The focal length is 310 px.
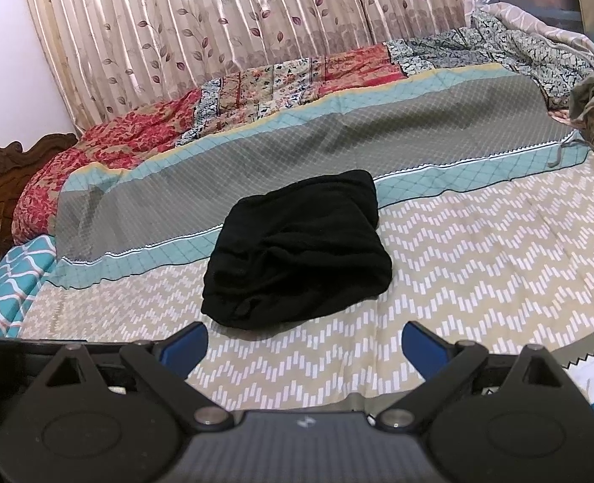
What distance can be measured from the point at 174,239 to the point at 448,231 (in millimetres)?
506

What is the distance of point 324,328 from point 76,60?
167.1 centimetres

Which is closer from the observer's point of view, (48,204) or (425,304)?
(425,304)

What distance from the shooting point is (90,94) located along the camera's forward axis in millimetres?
1202

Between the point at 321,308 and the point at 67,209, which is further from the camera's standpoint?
the point at 67,209

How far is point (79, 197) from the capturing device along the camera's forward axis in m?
0.77

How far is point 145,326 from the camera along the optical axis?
0.42 meters

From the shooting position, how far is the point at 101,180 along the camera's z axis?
0.81 meters

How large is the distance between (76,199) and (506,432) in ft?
3.35

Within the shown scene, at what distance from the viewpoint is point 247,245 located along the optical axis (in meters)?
0.36

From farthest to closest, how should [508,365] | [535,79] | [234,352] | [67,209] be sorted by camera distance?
[67,209] → [535,79] → [234,352] → [508,365]

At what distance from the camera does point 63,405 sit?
0.156ft

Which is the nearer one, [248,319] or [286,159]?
[248,319]

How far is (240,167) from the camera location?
2.212 feet

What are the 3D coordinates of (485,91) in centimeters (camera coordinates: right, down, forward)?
(38.9, -31.6, 51.9)

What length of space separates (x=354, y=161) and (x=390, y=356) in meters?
0.42

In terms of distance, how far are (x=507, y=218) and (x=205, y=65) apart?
128.3 cm

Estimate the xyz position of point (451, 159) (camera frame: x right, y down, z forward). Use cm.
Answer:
(25.9, -13.9, 47.7)

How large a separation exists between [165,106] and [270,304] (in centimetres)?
106.5

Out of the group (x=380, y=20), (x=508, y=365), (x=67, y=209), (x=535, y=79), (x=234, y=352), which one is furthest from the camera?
(x=380, y=20)

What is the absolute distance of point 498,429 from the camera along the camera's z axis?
0.04 metres

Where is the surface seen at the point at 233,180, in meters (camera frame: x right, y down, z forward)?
(-0.140, -0.133, 0.676)

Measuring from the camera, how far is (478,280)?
27.6 cm
